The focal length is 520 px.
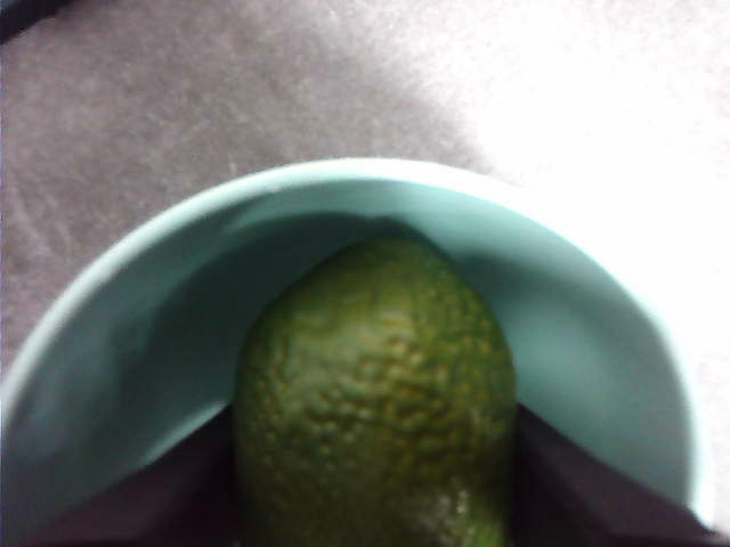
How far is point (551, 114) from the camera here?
0.482ft

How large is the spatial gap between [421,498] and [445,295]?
35 mm

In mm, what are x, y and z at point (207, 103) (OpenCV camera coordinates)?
(-42, -43, 131)

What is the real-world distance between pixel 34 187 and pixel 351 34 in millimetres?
88

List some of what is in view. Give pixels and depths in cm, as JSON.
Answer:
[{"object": "avocado", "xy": [375, 399], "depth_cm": 7.9}, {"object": "bowl", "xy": [594, 342], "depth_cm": 10.0}]

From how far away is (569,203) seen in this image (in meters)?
0.150

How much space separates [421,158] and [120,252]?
0.281 feet

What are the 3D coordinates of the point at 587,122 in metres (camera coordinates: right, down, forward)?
(0.061, -0.043, 0.149)

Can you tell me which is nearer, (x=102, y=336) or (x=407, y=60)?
(x=102, y=336)

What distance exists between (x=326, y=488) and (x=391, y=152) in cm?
9.1

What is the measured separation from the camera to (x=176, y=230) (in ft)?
0.267

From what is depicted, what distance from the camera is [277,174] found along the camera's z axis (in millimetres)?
82

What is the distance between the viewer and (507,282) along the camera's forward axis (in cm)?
11.3

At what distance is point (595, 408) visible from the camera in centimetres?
10.8

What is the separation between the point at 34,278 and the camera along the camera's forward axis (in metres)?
0.129

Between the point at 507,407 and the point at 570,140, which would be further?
the point at 570,140

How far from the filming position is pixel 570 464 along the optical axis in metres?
0.083

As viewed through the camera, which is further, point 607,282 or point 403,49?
point 403,49
